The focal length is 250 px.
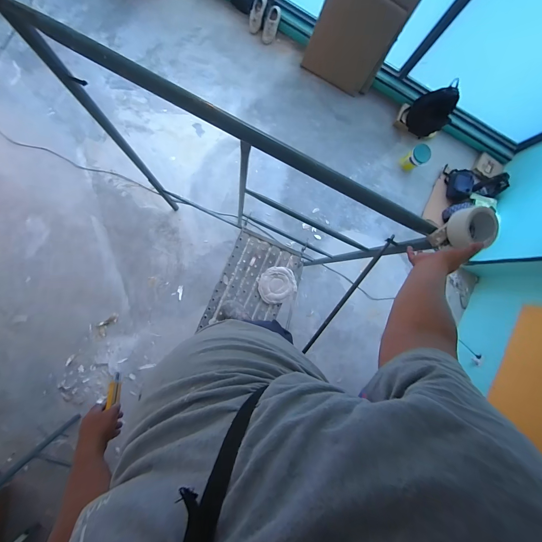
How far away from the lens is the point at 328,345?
88.56 inches

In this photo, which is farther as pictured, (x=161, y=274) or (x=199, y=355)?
(x=161, y=274)

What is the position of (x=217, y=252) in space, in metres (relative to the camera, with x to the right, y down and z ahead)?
(-0.467, -0.166, 2.207)

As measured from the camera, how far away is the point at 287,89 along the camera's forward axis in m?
2.241

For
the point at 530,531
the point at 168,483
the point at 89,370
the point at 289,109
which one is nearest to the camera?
the point at 530,531

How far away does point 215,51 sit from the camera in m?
2.108

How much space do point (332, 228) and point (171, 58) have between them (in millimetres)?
1935

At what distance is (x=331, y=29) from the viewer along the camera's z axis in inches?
78.47

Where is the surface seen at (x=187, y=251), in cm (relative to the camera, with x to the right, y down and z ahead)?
(-70.2, -16.7, 211.1)

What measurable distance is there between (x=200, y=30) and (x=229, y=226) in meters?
1.593

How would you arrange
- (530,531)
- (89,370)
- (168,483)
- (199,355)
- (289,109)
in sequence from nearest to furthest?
(530,531) < (168,483) < (199,355) < (89,370) < (289,109)

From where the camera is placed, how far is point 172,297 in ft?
6.817

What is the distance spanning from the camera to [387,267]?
2090mm

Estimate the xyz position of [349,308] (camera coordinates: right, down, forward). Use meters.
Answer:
(0.696, 0.332, 2.250)

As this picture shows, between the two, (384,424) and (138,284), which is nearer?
(384,424)

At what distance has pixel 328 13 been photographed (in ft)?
6.314

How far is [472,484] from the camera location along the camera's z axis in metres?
0.155

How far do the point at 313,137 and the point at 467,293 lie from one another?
2046 mm

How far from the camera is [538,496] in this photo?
0.149 m

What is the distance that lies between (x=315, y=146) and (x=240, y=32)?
3.617ft

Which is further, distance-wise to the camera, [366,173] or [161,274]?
[366,173]

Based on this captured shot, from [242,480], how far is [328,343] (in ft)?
7.192

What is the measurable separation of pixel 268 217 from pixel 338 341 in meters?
1.263
